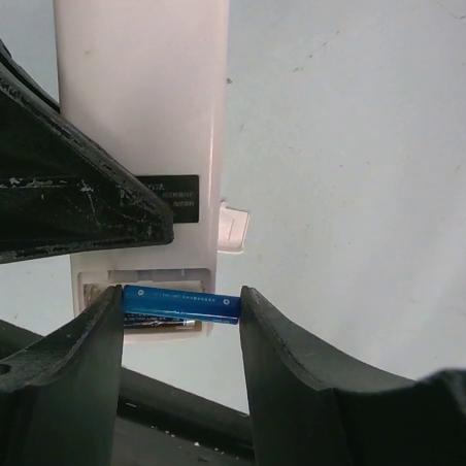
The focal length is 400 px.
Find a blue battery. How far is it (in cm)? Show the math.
Position in the image: (181, 303)
Endpoints: (180, 318), (183, 290)
Apparent size = √((183 - 180)² + (318 - 290)²) = 28 px
Physical size ≈ 1.0 cm
Depth = focal length × physical size / apparent size = 400 × 1.0 / 28 = 14.3 cm
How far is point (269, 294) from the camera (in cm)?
35.5
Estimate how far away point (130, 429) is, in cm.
35.5
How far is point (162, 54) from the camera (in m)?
0.13
